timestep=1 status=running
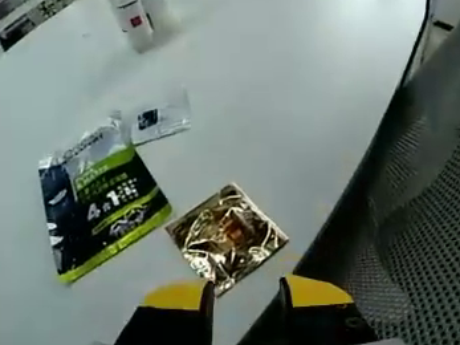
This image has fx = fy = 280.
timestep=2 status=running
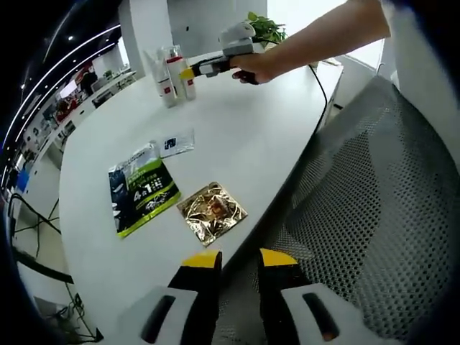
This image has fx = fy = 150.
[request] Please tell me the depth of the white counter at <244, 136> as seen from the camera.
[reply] Around 10 in.
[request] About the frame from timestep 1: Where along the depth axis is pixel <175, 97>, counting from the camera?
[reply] It's roughly 11 in from the lens.
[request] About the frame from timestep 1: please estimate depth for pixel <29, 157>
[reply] Pixel <29, 157> sits about 11 in away.
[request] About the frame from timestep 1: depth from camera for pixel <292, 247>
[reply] 7 in.
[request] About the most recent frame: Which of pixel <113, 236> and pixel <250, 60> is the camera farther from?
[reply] The more distant is pixel <250, 60>.
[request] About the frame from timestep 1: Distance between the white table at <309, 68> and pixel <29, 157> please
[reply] Roughly 14 in.
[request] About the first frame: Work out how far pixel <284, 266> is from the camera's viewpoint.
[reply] Close to 7 in.
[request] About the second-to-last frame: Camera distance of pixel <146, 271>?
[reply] I'd estimate 7 in.
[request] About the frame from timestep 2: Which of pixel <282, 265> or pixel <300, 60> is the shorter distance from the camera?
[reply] Closer: pixel <282, 265>
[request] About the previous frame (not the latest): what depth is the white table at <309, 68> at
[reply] I'd estimate 11 in.
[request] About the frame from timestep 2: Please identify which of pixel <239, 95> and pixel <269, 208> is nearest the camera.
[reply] It looks like pixel <269, 208> is nearer.
